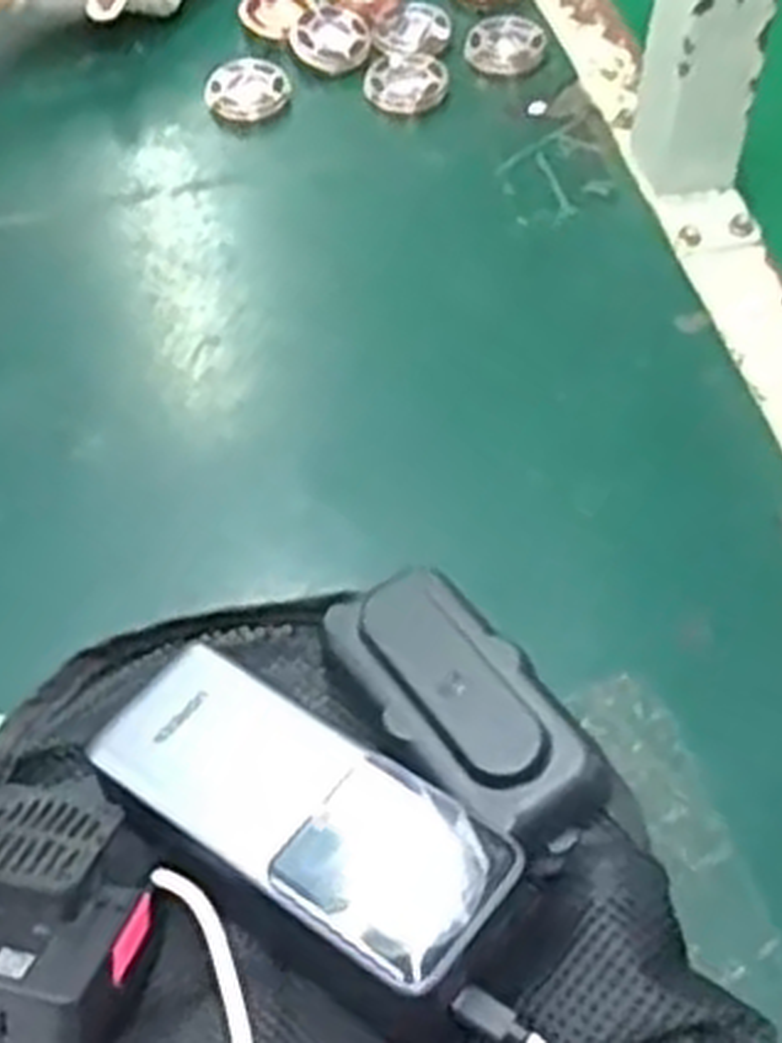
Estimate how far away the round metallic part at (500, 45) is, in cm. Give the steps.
Edges: (463, 45), (548, 45)
Physical span ≈ 4.3 cm
Apparent span = 548 − 463 = 85 px
Focal length ≈ 1380 px
Depth = focal length × physical span / apparent span = 1380 × 4.3 / 85 = 69.8 cm
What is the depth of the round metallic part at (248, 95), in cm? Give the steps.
Edges: (203, 91), (292, 91)
Physical span ≈ 4.4 cm
Apparent span = 292 − 203 = 89 px
Depth = focal length × physical span / apparent span = 1380 × 4.4 / 89 = 68.2 cm
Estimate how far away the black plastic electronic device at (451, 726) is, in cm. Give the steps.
Edges: (371, 588), (567, 829)
Physical span ≈ 9.9 cm
Apparent span = √((567 − 371)² + (829 − 588)²) = 311 px
Depth = focal length × physical span / apparent span = 1380 × 9.9 / 311 = 43.9 cm
